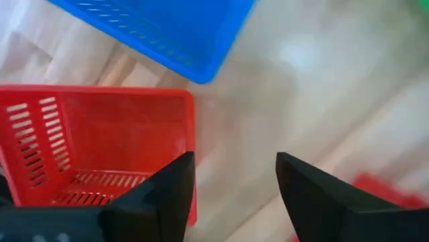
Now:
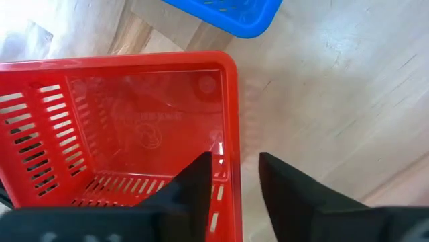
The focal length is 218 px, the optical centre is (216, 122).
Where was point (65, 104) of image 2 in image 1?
[57, 113]
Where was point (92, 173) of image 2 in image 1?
[75, 170]
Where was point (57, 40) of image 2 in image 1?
[56, 63]
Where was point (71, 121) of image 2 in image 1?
[61, 126]
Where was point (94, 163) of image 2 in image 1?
[78, 162]
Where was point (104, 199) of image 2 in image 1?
[87, 191]
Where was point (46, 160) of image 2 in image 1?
[39, 159]
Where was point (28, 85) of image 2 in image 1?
[33, 97]
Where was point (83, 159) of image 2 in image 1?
[68, 159]
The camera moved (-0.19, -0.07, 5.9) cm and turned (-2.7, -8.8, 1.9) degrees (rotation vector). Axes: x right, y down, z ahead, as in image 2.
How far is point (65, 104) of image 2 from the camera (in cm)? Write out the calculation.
Match in image 1: (57, 113)
Lens distortion: small
With the camera's turn undone = (57, 113) rotated by (2.7, 8.8, -1.9) degrees = (103, 108)
Shift in x = 103 − 65 = 38 px
Pixels from centre = 103 − 216 = -113 px
Depth = (focal length × move right − pixels from centre × move ahead) / shift = (218 × (-0.19) − (-113) × 5.9) / 38 = (-41.42 − (-666.7)) / 38 = 625.28 / 38 = 16.5 cm
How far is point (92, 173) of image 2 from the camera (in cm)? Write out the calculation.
Match in image 1: (75, 170)
Lens distortion: small
With the camera's turn undone = (75, 170) rotated by (2.7, 8.8, -1.9) degrees = (121, 160)
Shift in x = 121 − 92 = 29 px
Pixels from centre = 121 − 216 = -95 px
Depth = (focal length × move right − pixels from centre × move ahead) / shift = (218 × (-0.19) − (-95) × 5.9) / 29 = (-41.42 − (-560.5)) / 29 = 519.08 / 29 = 17.9 cm
